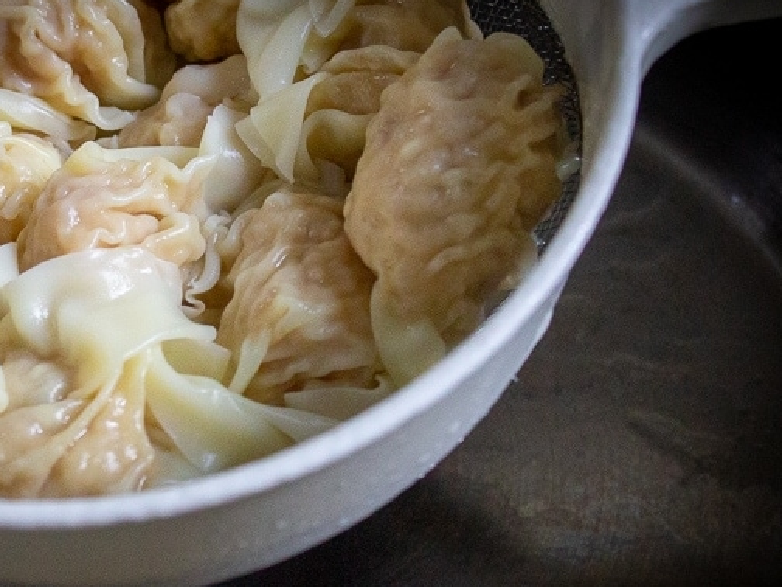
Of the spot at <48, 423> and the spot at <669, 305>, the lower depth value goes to the spot at <48, 423>.
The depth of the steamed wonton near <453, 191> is 23.4cm.
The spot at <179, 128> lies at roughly 27.4cm from the camera.
